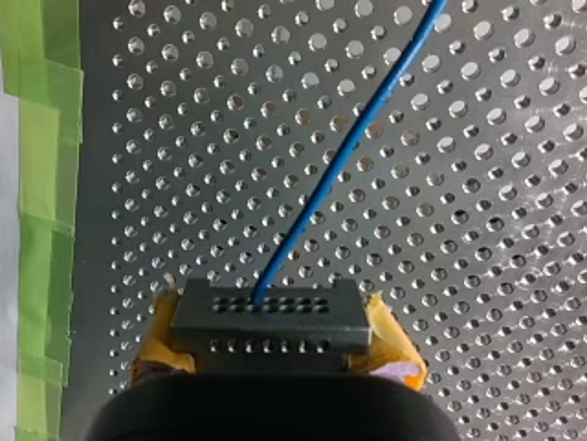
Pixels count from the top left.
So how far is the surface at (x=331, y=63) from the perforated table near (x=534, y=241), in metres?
The real-world distance between the surface at (x=331, y=63) and the perforated table near (x=534, y=241) is approximately 0.157 metres.
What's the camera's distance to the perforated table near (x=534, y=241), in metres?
The camera sees the perforated table near (x=534, y=241) at a depth of 0.331 metres.
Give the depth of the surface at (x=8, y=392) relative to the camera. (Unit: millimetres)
The surface at (x=8, y=392) lies at roughly 455 millimetres from the camera.
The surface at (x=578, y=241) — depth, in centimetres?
The surface at (x=578, y=241) sits 32.7 centimetres from the camera.
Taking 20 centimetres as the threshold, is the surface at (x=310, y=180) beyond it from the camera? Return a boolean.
true
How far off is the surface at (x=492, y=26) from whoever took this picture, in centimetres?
The surface at (x=492, y=26) is at a depth of 28.3 centimetres.
